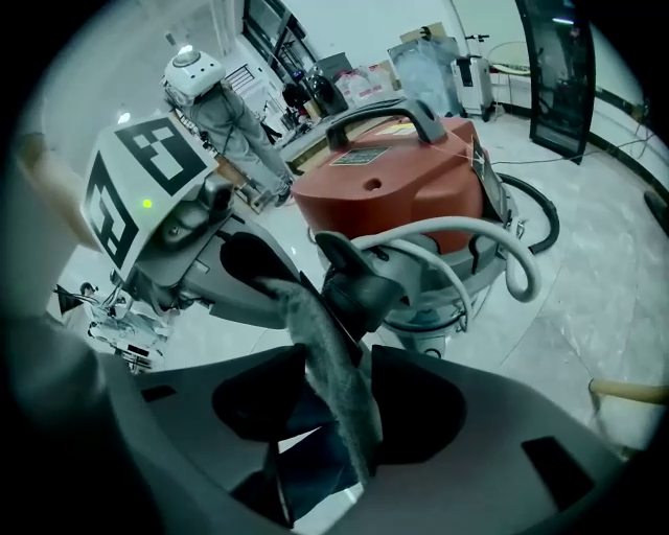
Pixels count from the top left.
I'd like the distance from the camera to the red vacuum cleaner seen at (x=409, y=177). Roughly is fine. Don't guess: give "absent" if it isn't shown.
9 centimeters.
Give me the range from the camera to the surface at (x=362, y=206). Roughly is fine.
10 centimeters.
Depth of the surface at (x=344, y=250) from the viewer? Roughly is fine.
10 centimeters.
